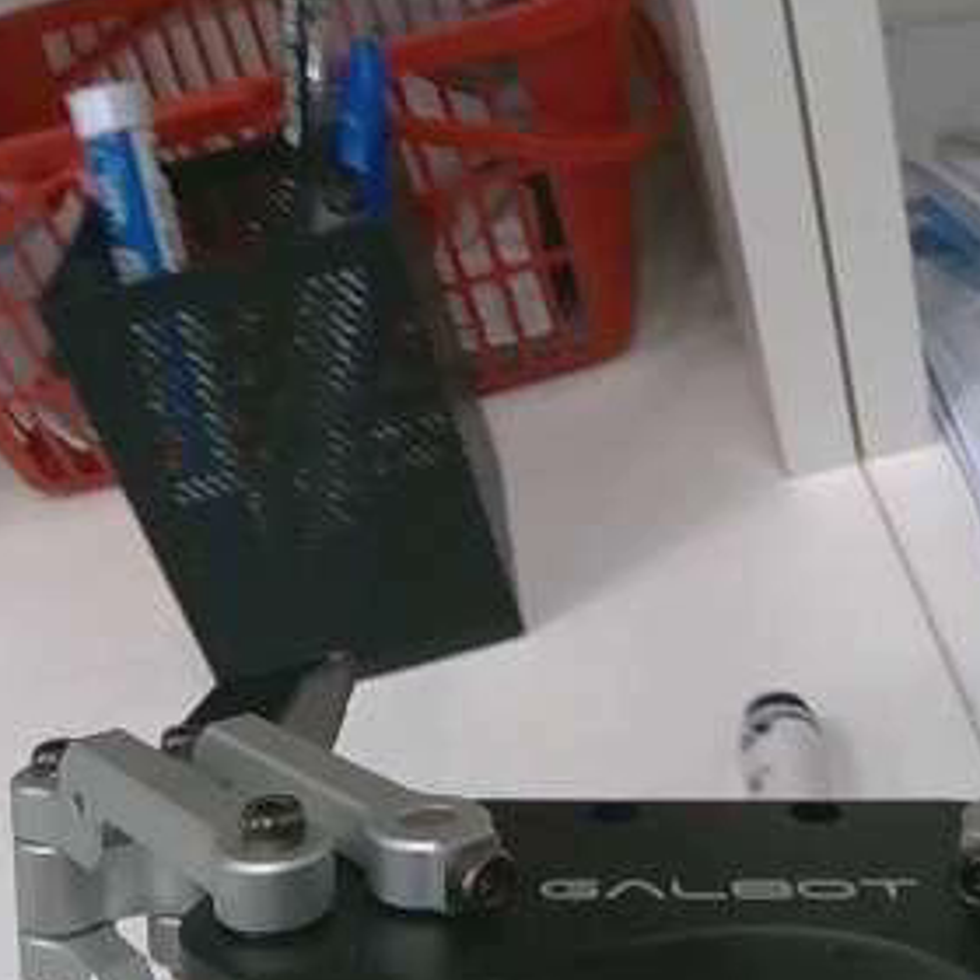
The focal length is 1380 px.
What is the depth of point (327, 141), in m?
0.319
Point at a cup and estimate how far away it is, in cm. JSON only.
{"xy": [309, 453], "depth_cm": 28.6}
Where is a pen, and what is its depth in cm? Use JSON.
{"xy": [775, 743], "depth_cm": 25.7}
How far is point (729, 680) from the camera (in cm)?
29.3
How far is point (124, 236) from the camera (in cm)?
30.8
